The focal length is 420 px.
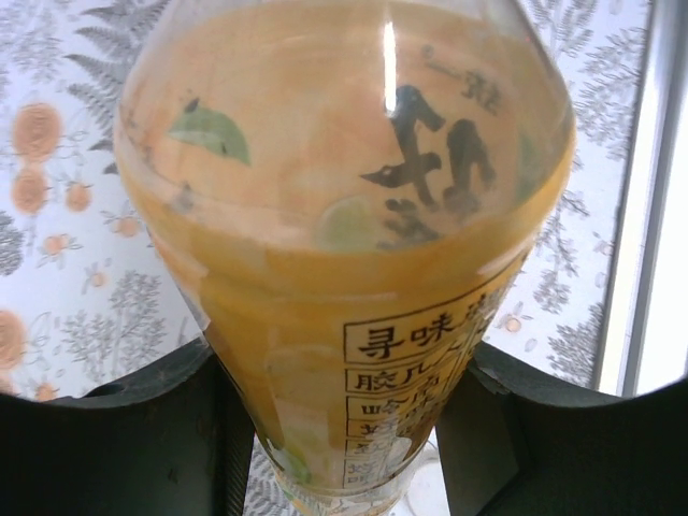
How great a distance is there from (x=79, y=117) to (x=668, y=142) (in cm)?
35.7

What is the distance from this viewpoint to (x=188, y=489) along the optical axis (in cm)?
7.1

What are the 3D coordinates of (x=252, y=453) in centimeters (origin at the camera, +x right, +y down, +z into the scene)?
(-2.2, 4.8, 10.4)

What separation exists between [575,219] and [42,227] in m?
0.339

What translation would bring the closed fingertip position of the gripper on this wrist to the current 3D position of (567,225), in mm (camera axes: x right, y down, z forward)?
(123, -37, 79)

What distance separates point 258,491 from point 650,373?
0.766 ft

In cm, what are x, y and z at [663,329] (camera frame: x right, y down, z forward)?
(17.1, 3.7, 22.0)

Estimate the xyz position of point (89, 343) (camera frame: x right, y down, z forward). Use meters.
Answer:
(-0.168, 0.057, 0.280)

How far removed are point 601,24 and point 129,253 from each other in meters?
0.310

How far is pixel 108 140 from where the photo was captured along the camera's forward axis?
279 mm

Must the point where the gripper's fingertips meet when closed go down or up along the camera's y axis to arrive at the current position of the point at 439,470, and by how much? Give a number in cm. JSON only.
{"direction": "down", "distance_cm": 3.0}

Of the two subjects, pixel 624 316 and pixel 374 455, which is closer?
pixel 374 455

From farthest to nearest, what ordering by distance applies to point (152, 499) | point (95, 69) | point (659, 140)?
point (95, 69) > point (659, 140) > point (152, 499)

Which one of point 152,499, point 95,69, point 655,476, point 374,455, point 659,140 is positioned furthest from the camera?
point 95,69

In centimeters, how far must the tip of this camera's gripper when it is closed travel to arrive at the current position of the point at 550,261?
14.1

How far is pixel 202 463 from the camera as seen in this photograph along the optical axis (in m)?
0.073

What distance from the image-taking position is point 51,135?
0.940 feet

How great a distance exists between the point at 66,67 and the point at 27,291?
157 millimetres

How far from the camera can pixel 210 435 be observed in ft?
0.247

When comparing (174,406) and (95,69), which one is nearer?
(174,406)

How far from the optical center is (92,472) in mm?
48

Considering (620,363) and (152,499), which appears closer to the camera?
(152,499)

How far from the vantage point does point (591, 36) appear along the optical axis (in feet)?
0.743

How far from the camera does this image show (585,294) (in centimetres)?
22.7

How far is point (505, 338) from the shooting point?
0.767ft

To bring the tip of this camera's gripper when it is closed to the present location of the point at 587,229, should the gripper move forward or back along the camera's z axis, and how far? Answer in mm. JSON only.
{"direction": "forward", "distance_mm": 77}

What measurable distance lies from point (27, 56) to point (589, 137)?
14.43 inches
